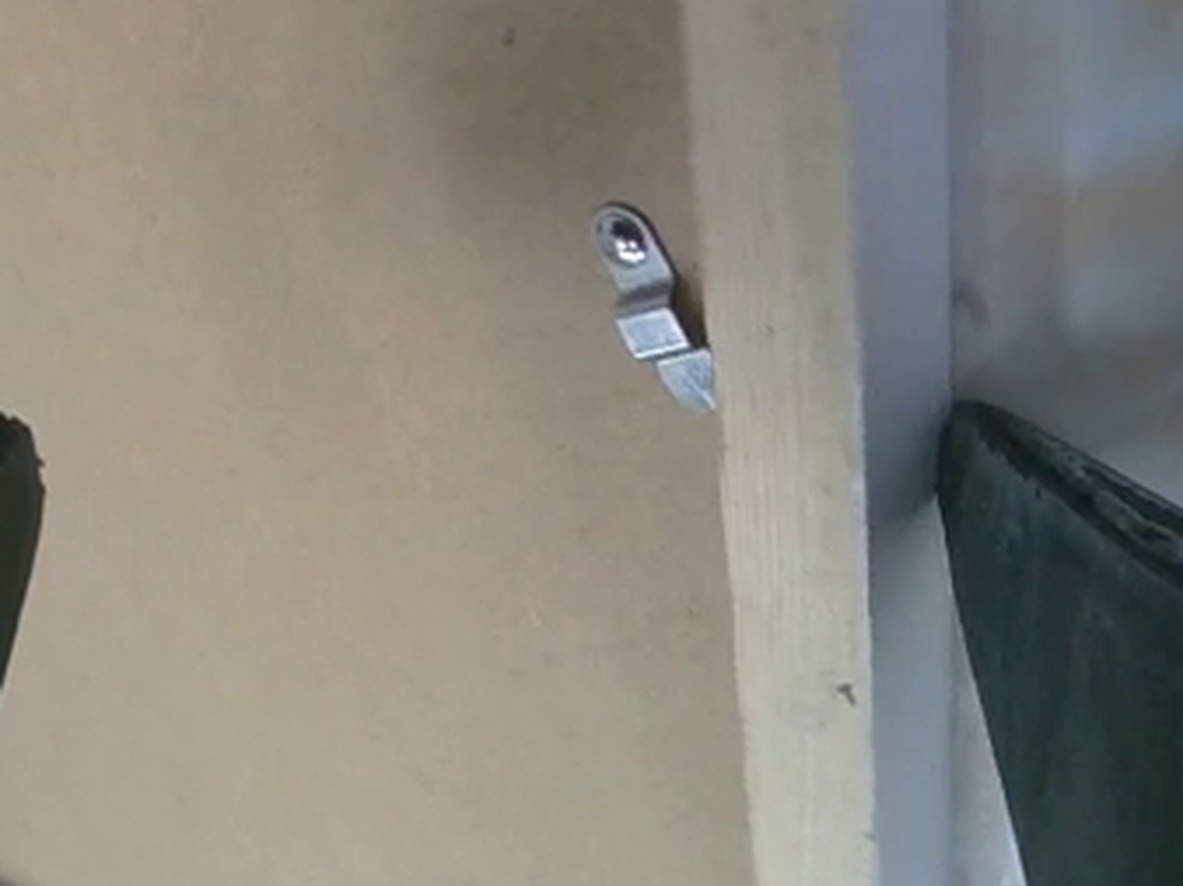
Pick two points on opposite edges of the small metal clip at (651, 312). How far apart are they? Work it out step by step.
Real size: about 2.4 cm
Edges: (605, 205), (693, 407)
Size in the image = sqrt((693 - 605)^2 + (407 - 205)^2) = 220 px
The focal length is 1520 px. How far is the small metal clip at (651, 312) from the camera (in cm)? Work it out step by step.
Depth = focal length * real size / size in the image = 1520 * 2.4 / 220 = 16.6 cm
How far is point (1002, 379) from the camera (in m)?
0.146
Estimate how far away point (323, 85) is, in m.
0.180
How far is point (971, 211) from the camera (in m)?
0.140
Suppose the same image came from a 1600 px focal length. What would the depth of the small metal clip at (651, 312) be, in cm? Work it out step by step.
Depth = focal length * real size / size in the image = 1600 * 2.4 / 220 = 17.5 cm
